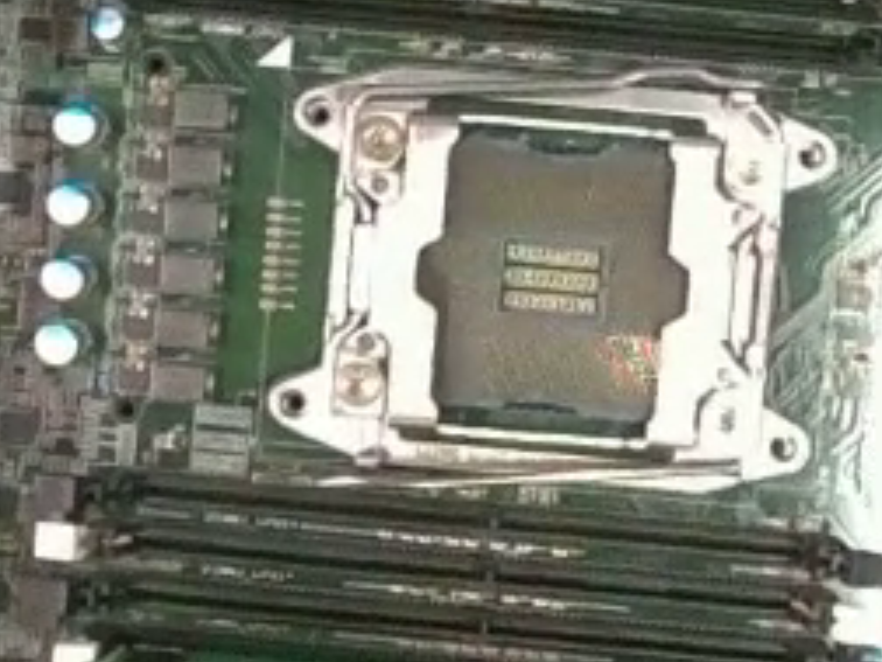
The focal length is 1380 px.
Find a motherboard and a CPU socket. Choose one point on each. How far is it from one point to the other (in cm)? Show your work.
Motherboard: at (439, 253), depth ~ 26.3 cm
CPU socket: at (554, 250), depth ~ 26.3 cm
Offset across the image ~ 2.2 cm
Depth offset = 26.3 - 26.3 = 0.0 cm
Straight-line distance = sqrt(offset across the image**2 + depth offset**2) = sqrt(2.2**2 + 0.0**2) = 2.2 cm
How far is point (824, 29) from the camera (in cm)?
25.9
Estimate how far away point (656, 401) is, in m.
0.262
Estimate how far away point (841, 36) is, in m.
0.258
